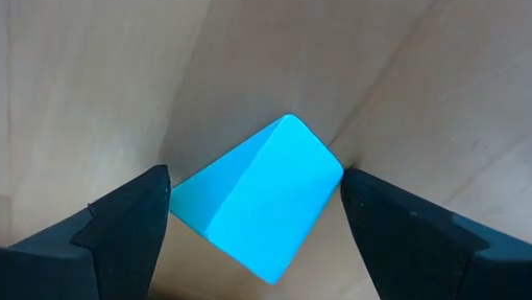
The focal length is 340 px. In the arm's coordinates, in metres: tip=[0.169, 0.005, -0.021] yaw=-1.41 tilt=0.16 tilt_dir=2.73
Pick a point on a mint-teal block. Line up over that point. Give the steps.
Mint-teal block: at (257, 200)
Spot straight below the gripper: (257, 185)
Offset right in the picture ≈ 0.000 m
Offset up in the picture ≈ 0.005 m (measured parallel to the ground, though from here the point appears below the landing spot)
Picture right, in the arm's axes = (cos(yaw), sin(yaw)) = (cos(-1.41), sin(-1.41)) = (0.160, -0.987)
Picture up, in the arm's axes = (-sin(yaw), cos(yaw)) = (0.987, 0.160)
Move = offset right * picture right + offset up * picture up = 0.000 * (0.160, -0.987) + 0.005 * (0.987, 0.160) = (0.005, 0.001) m
Goal = tip + move = (0.169, 0.005) + (0.005, 0.001) = (0.174, 0.006) m
Length of the move = sqrt(0.005^2 + 0.001^2) = 0.005 m
Lined up before the move (within 0.02 m)? 0.005 < 0.02, so yes
